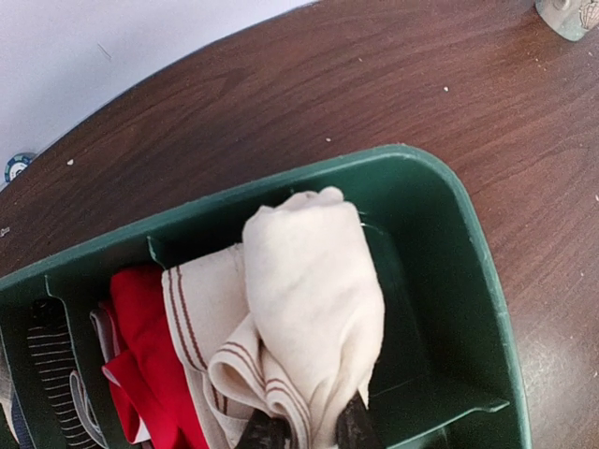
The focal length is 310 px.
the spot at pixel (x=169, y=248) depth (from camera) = 128 mm.
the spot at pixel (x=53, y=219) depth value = 193 mm.
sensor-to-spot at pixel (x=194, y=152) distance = 204 mm.
